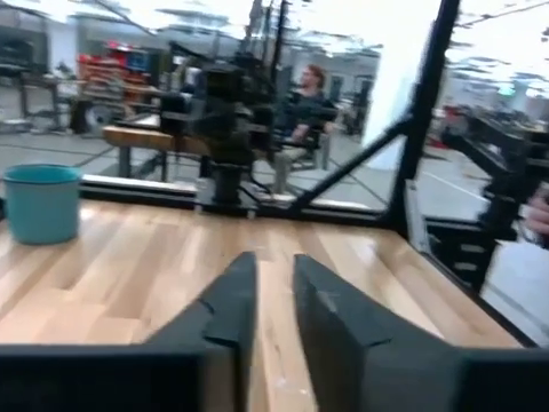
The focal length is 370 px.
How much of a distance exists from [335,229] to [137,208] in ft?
1.299

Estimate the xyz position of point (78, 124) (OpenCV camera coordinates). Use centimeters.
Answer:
(-269.8, -112.5, 488.4)

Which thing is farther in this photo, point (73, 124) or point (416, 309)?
point (73, 124)

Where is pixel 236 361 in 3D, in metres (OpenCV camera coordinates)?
(-0.006, 0.025, 0.060)

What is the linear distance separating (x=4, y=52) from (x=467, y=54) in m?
5.747

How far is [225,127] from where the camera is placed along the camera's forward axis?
0.548 metres

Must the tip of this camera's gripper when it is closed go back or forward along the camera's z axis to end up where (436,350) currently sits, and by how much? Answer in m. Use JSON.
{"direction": "back", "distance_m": 0.053}

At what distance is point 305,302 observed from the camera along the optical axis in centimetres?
9.0

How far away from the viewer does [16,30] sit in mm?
4438

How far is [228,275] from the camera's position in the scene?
0.290ft

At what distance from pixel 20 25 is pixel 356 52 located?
4.238 meters

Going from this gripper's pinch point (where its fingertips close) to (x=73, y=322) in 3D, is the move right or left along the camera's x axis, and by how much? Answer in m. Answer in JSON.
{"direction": "left", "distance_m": 0.210}

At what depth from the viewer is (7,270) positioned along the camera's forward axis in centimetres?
43.3

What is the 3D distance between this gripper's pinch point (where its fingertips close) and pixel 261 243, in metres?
0.531

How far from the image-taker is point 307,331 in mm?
91

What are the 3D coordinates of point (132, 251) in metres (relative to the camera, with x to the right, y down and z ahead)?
(-0.213, 0.067, 0.536)

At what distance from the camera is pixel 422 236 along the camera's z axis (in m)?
0.719

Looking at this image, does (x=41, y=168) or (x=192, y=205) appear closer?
(x=41, y=168)

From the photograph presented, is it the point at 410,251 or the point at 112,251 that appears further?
the point at 410,251

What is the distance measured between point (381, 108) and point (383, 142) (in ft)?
14.153

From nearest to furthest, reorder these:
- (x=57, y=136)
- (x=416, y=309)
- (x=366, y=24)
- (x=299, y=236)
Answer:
(x=416, y=309), (x=299, y=236), (x=366, y=24), (x=57, y=136)

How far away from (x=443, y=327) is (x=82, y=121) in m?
5.400

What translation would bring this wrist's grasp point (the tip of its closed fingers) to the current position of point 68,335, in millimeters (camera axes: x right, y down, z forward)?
(-205, 108, 237)

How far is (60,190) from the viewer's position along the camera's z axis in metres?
0.502

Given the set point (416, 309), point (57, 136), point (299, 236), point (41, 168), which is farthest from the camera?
point (57, 136)

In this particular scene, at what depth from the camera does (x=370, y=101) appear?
15.877 feet

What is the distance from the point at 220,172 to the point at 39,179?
1.054ft
